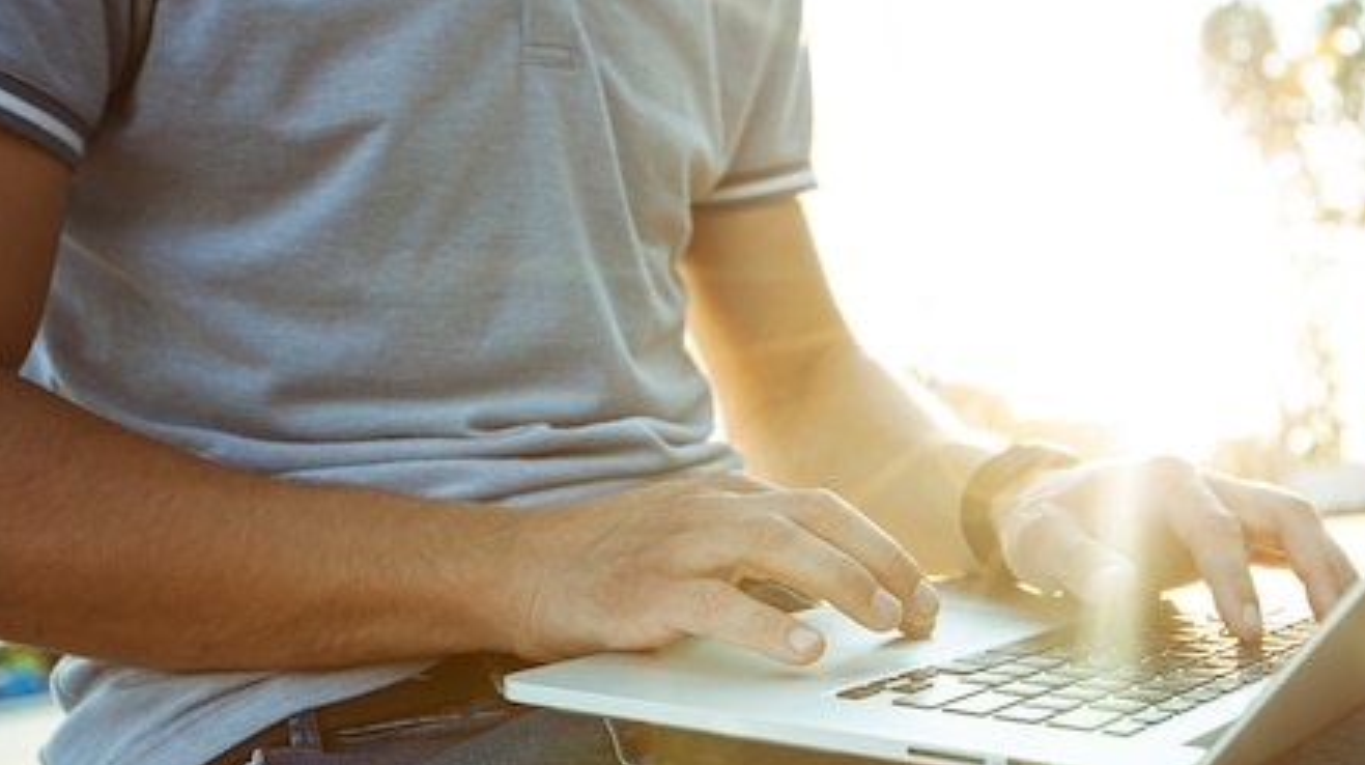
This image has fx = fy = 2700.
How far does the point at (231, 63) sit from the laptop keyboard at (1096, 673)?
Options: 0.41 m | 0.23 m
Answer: 0.41 m
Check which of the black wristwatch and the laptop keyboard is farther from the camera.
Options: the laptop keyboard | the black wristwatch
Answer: the black wristwatch
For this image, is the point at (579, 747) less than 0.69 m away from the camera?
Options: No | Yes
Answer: No
